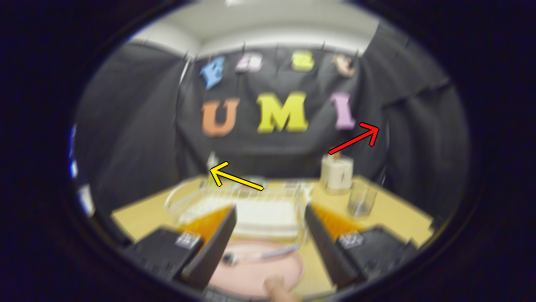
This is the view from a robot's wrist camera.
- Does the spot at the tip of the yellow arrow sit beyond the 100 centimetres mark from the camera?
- nope
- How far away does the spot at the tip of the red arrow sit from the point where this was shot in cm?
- 83.3 centimetres
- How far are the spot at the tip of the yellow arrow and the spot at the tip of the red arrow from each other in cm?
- 122.6 centimetres
